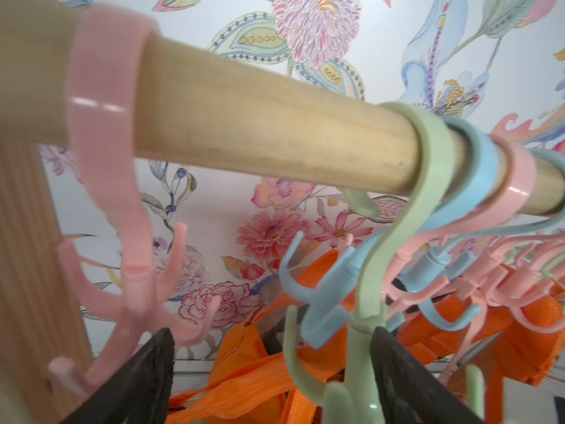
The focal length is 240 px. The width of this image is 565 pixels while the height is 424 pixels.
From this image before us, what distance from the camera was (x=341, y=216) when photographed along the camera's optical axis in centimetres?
39.7

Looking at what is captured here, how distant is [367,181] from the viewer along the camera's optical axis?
7.8 cm

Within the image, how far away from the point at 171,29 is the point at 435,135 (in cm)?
26.2

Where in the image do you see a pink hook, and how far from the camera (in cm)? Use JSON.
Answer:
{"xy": [132, 278], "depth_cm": 8.2}

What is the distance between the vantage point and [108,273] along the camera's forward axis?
0.38 m

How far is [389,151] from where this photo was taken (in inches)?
2.89

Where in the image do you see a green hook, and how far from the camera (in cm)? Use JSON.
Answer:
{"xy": [367, 319], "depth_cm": 10.3}

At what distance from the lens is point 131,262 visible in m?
0.08

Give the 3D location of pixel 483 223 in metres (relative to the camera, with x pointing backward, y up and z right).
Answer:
(-0.108, -0.004, 0.088)

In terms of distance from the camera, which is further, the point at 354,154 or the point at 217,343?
the point at 217,343

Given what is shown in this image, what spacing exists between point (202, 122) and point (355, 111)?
43 mm

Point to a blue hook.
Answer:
(327, 305)

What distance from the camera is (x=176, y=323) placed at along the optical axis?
106mm

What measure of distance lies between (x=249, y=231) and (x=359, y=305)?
0.29m

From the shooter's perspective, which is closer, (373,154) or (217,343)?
(373,154)

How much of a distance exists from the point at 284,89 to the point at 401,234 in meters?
0.06

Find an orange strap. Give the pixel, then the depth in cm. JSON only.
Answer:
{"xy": [249, 389], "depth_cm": 14.9}

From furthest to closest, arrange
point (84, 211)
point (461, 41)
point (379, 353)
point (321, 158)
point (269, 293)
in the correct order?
point (269, 293) → point (84, 211) → point (461, 41) → point (379, 353) → point (321, 158)

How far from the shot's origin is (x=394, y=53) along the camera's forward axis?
275 mm

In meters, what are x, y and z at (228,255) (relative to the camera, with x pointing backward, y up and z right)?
(-0.405, -0.069, -0.093)

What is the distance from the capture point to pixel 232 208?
1.160 ft

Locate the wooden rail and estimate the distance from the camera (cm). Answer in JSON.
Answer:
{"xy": [268, 136], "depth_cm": 5.9}
